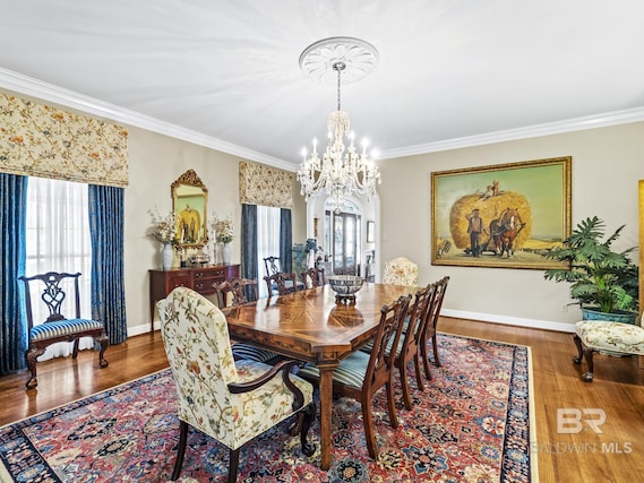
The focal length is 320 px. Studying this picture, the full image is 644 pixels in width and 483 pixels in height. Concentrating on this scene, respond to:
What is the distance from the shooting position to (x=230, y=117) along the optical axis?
4.15 metres

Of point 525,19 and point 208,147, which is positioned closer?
point 525,19

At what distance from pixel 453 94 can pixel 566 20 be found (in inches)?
47.9

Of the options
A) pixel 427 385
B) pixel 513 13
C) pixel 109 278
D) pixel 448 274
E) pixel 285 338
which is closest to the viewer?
pixel 285 338

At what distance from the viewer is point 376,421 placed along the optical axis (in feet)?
7.62

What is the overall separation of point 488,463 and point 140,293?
4.10 meters

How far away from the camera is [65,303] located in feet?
11.5

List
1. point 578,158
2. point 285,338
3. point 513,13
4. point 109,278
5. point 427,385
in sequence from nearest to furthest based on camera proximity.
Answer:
point 285,338 < point 513,13 < point 427,385 < point 109,278 < point 578,158

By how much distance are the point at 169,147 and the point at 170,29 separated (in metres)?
2.35

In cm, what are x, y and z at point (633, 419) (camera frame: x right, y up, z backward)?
(223, -128, -244)

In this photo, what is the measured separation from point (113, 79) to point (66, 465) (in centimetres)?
326

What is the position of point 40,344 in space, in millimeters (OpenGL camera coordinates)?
(-2497, -912, -2764)

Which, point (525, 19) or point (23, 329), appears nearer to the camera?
point (525, 19)

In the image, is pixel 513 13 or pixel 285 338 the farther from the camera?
pixel 513 13

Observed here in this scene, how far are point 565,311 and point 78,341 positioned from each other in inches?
241

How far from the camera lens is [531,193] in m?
4.82

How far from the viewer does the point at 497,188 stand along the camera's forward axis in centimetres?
504

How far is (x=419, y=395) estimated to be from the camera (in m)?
2.73

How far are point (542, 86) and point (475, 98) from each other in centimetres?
61

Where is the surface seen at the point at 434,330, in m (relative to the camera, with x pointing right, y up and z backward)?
(1.11, -0.90, -3.30)

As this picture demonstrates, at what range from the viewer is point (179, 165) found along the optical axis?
465cm

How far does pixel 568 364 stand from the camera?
344cm

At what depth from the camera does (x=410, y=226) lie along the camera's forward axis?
5.76m
